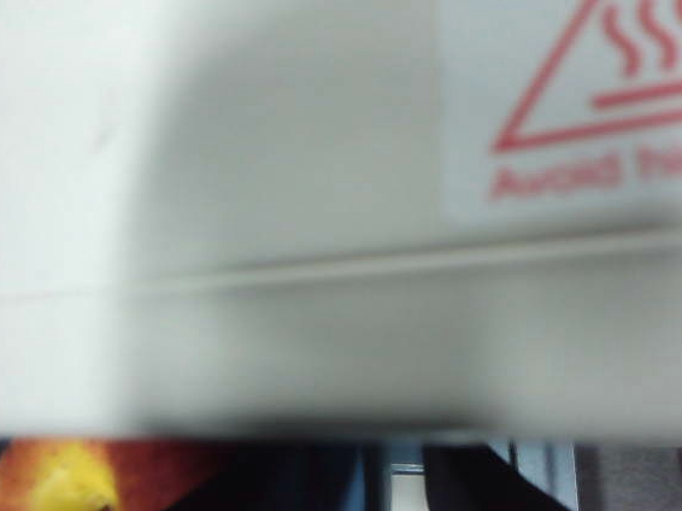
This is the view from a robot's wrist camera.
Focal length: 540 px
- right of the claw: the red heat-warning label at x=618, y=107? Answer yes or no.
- yes
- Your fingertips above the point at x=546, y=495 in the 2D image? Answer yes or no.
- yes
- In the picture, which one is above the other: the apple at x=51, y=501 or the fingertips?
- the fingertips
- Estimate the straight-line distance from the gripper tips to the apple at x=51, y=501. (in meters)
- approximately 0.07 m
